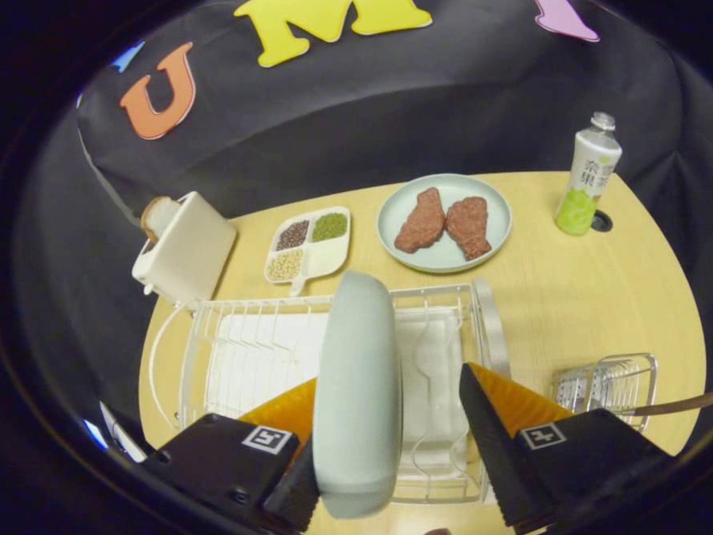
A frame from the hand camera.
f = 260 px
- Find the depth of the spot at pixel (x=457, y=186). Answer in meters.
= 0.411
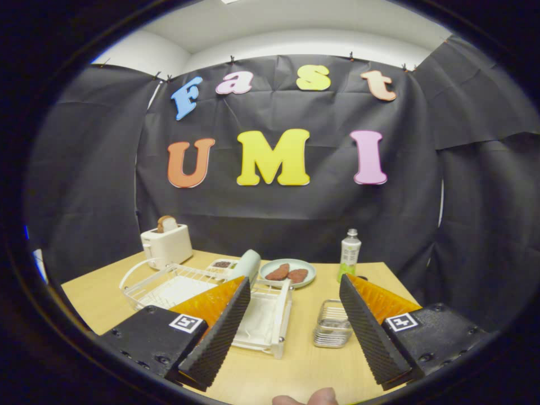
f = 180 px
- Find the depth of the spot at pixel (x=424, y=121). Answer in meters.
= 0.645
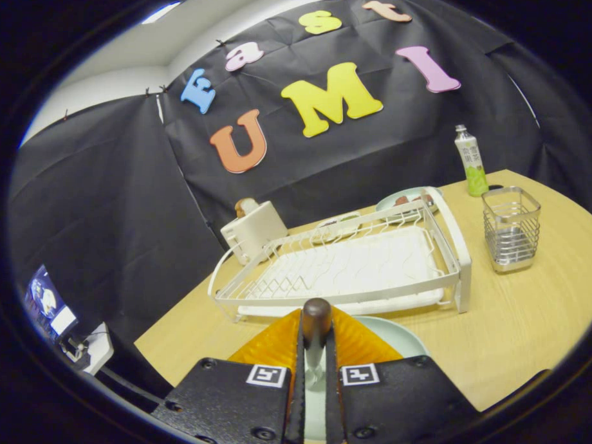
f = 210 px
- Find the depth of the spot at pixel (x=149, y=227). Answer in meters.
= 0.843
